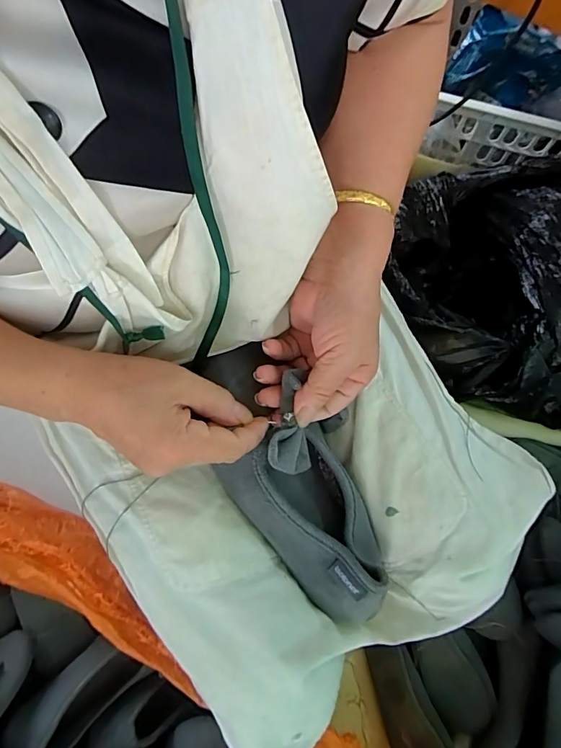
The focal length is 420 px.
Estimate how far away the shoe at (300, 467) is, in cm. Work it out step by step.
Edges: (255, 343), (337, 624)
Physical span across the line of sight: about 23.0 cm
Apparent span = sqrt((337 - 255)^2 + (624 - 343)^2) = 293 px
Distance from the camera = focal length * physical span / apparent span = 420 * 23.0 / 293 = 33.0 cm
